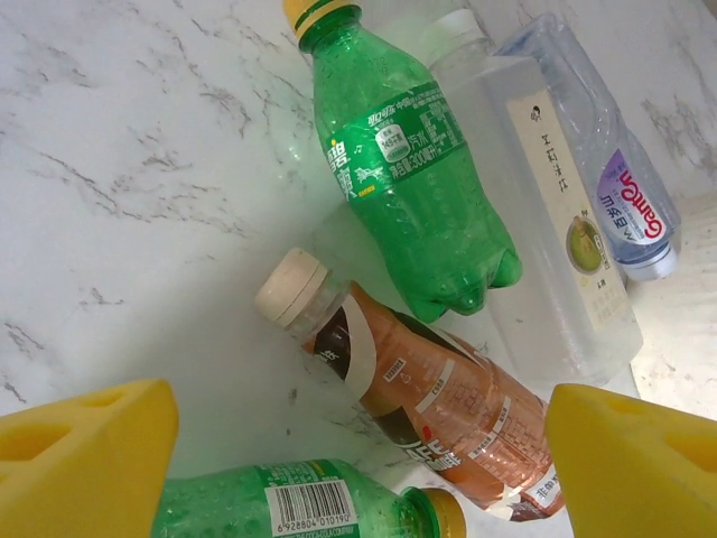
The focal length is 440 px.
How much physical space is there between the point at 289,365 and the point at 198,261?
0.063m

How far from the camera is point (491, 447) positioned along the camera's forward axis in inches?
7.37

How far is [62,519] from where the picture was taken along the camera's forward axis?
0.062 m

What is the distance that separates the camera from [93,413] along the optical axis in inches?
2.98

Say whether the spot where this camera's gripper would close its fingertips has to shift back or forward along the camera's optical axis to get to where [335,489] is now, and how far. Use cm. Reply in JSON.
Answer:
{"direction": "forward", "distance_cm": 6.5}

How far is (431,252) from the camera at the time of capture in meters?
0.191

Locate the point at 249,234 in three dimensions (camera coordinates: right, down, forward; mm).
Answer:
(-50, -15, 202)

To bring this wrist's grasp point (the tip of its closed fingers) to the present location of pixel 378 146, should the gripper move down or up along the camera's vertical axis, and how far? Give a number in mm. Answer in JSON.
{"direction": "up", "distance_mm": 78}

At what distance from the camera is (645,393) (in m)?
0.316

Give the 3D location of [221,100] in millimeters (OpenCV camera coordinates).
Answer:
(-63, -77, 202)

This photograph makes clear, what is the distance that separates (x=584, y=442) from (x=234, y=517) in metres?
0.113

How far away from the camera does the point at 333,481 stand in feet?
0.537

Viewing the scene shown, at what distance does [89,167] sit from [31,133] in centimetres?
2.2

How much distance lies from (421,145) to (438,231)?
3.7 cm

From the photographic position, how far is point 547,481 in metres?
0.189

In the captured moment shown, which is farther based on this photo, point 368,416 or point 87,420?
point 368,416

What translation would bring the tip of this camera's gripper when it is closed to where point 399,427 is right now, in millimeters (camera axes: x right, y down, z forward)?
(17, 39, 91)

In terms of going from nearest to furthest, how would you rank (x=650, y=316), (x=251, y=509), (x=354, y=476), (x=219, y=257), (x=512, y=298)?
(x=251, y=509), (x=354, y=476), (x=219, y=257), (x=512, y=298), (x=650, y=316)

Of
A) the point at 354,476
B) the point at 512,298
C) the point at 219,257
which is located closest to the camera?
the point at 354,476

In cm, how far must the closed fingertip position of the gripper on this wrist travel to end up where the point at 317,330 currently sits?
8.5

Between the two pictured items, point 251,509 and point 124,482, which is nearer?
point 124,482

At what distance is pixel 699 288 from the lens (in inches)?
11.04

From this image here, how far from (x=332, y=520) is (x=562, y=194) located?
179 mm

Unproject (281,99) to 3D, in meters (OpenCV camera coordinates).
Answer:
(-0.037, -0.083, 0.216)

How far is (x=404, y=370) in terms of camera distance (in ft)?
0.593

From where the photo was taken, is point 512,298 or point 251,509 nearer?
point 251,509

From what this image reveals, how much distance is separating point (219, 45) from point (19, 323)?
0.145m
